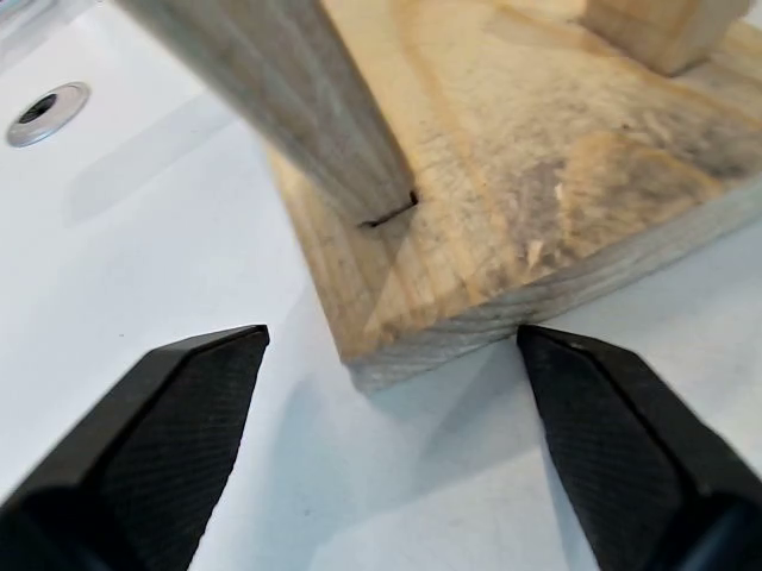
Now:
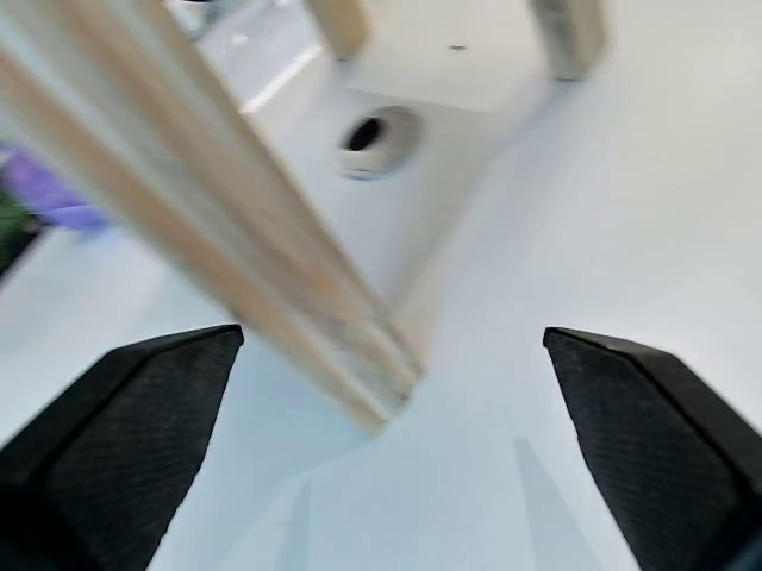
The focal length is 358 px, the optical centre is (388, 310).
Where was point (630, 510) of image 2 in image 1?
on the gripper
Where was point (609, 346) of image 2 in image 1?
on the gripper
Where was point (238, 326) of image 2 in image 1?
on the gripper
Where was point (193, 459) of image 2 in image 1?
on the gripper
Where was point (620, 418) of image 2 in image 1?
on the gripper
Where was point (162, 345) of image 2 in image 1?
on the gripper
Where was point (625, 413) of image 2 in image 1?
on the gripper
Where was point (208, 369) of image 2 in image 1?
on the gripper
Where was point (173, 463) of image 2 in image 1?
on the gripper
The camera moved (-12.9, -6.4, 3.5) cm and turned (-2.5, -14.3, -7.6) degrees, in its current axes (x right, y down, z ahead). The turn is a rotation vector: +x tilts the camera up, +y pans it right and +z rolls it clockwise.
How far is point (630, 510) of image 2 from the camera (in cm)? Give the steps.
In image 1: it moves with the camera, so can't triangulate
Estimated depth ~ 6.7 cm
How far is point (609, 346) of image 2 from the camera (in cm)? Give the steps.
In image 1: it moves with the camera, so can't triangulate
Estimated depth ~ 7.4 cm
